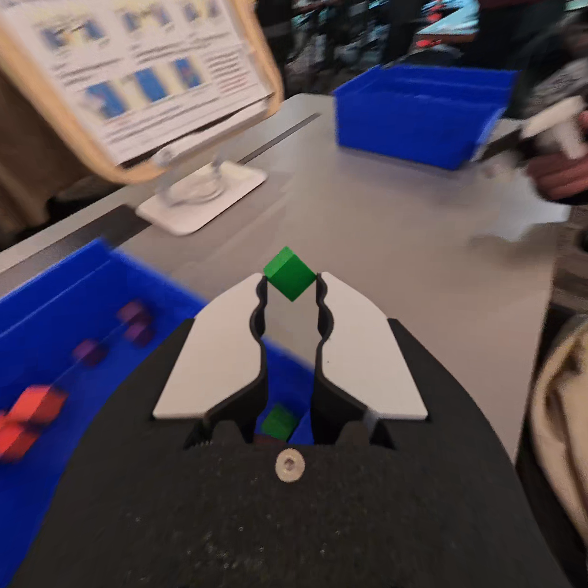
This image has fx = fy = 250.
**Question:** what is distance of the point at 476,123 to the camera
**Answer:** In this image, the depth of the point at 476,123 is roughly 0.398 metres.

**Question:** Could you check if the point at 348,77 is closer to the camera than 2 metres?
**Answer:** Nope.

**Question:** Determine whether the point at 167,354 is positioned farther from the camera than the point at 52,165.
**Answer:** Nope.

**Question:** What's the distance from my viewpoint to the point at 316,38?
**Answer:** From where the picture was taken, the point at 316,38 is about 3.718 metres away.

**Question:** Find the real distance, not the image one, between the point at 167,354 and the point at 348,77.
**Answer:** The real-world distance between the point at 167,354 and the point at 348,77 is approximately 4.399 metres.

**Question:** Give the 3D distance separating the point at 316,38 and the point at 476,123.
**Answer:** In the real scene, the point at 316,38 and the point at 476,123 are separated by 4.878 metres, point to point.

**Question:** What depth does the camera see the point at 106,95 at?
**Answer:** The point at 106,95 sits 0.282 metres from the camera.

